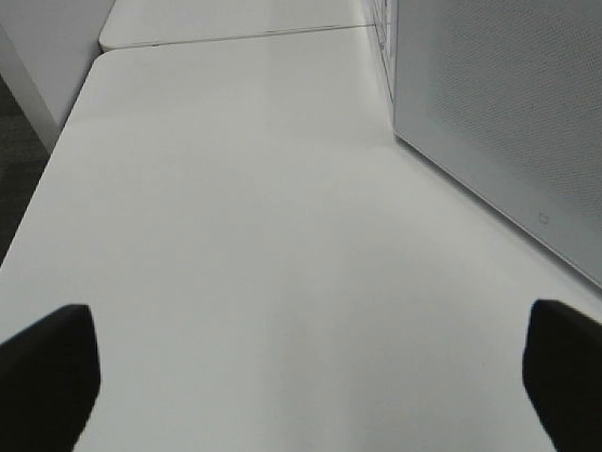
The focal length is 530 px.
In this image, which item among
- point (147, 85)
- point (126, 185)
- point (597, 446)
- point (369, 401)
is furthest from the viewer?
point (147, 85)

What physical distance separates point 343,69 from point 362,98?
0.06 metres

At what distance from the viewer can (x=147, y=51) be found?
691 mm

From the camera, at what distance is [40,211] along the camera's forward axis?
0.52m

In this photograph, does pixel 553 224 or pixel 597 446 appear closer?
pixel 597 446

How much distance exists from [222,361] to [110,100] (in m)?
0.38

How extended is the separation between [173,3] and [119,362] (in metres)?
0.56

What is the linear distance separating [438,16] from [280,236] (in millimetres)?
219

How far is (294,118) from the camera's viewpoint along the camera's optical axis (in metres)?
0.57

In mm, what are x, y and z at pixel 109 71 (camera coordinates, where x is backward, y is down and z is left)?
(-667, -192, 238)

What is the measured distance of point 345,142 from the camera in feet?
1.76

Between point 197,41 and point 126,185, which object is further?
point 197,41

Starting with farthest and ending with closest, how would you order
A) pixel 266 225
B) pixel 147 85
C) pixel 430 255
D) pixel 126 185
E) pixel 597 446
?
pixel 147 85 > pixel 126 185 > pixel 266 225 > pixel 430 255 > pixel 597 446

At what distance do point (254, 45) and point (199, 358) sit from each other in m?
0.43

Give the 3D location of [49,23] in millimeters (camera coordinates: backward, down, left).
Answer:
(-601, -228, 282)

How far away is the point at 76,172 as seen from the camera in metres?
0.55

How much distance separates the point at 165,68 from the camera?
2.162ft

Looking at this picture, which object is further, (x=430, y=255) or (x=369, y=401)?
(x=430, y=255)

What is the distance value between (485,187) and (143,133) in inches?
14.15

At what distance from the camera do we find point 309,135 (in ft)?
1.80

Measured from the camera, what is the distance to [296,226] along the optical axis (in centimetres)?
47.1

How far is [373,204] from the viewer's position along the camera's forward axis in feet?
1.57

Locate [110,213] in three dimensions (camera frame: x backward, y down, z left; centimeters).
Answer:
(-50.6, -1.2, 17.8)
